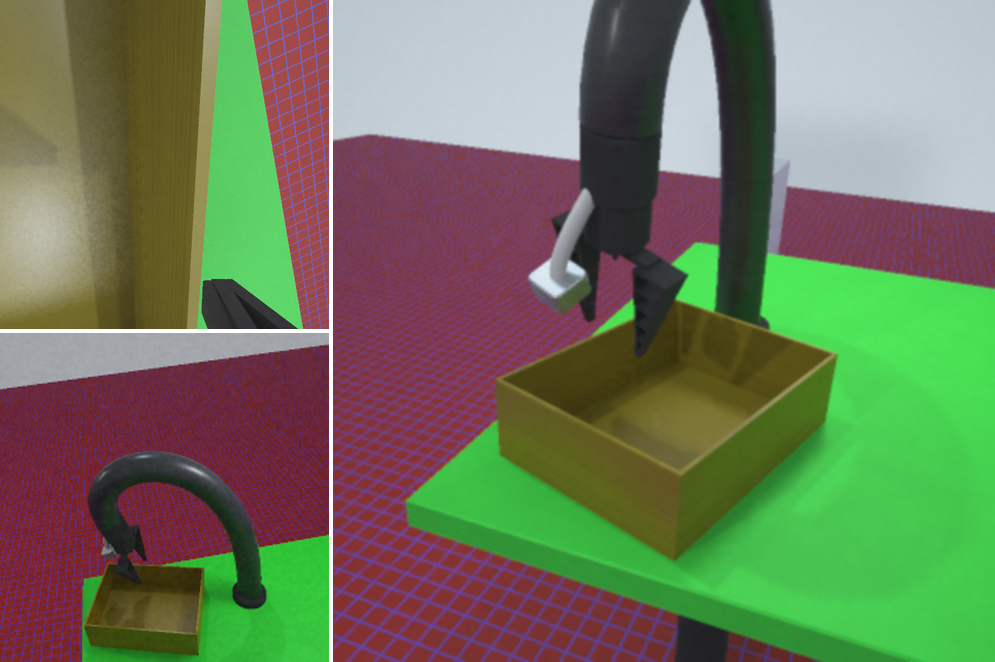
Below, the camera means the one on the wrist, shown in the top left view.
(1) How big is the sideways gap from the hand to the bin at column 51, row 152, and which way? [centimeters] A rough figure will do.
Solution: Estimate: 2 cm left.
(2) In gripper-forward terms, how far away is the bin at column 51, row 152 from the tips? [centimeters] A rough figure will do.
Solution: 9 cm forward.
